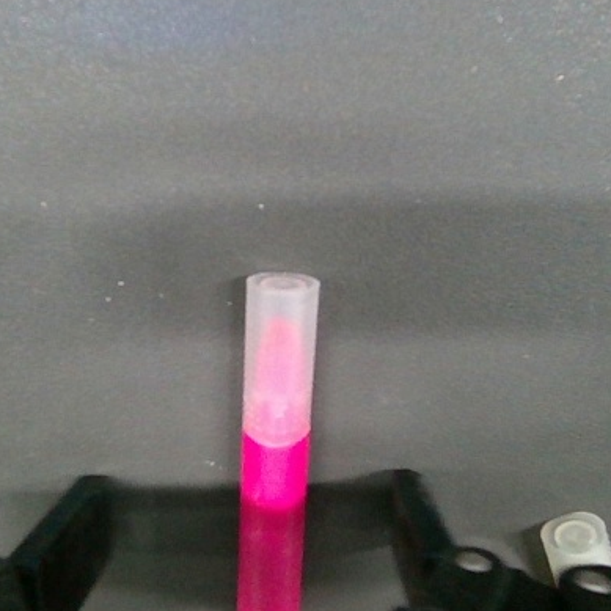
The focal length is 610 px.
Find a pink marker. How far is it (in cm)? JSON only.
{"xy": [280, 325], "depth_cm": 13.2}
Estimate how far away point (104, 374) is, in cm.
14.1
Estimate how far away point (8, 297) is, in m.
0.136
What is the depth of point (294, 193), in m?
0.131
